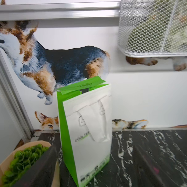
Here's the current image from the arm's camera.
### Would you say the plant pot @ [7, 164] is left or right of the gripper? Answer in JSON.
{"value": "left"}

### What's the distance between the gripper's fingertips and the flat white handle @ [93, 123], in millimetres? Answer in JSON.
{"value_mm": 123}

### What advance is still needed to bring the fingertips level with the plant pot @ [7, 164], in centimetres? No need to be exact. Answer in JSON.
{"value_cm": 9}

